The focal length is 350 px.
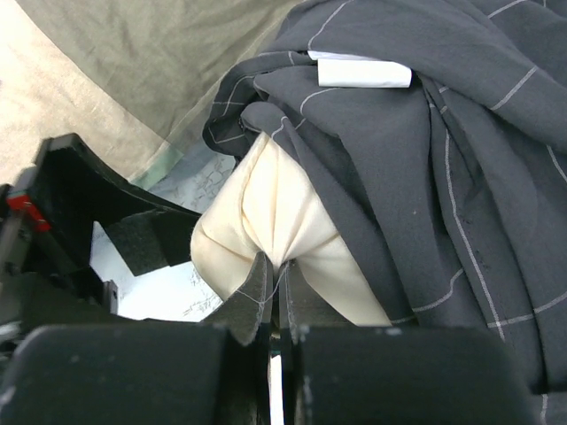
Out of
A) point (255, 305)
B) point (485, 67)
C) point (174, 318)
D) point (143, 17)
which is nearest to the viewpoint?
point (255, 305)

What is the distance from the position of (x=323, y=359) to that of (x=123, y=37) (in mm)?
305

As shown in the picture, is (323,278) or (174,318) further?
(174,318)

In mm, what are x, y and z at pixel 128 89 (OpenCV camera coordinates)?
(-125, -101, 281)

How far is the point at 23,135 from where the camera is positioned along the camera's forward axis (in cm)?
29.1

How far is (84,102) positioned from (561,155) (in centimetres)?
31.7

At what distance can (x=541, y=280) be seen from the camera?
123 millimetres

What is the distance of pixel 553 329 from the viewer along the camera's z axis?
4.79 inches

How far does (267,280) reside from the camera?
0.365ft

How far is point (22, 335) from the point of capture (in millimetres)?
95

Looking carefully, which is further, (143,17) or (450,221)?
(143,17)

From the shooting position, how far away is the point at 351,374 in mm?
31

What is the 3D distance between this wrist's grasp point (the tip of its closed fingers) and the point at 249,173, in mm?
41

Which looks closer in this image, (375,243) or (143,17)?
(375,243)

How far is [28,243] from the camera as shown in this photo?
0.143m

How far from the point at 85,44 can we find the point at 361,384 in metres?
0.321

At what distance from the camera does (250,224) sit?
14.3 cm

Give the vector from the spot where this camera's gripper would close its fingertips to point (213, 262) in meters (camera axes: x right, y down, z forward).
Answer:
(-0.029, 0.001, 0.007)

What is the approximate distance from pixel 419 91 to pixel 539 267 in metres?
0.080

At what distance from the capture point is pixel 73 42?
0.877ft

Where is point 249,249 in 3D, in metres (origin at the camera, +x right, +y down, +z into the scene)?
(-0.013, 0.015, 0.143)

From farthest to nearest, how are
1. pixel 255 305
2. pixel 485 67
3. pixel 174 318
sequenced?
pixel 174 318, pixel 485 67, pixel 255 305

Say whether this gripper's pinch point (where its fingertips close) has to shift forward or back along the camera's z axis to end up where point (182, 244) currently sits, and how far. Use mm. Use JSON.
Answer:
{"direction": "forward", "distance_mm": 84}

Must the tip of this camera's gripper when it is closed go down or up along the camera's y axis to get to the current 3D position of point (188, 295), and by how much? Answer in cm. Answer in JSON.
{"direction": "down", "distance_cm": 7.4}

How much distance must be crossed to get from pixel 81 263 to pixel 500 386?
0.188m

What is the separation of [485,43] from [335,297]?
113mm

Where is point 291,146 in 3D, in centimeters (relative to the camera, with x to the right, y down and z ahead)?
(0.4, -2.8, 14.3)
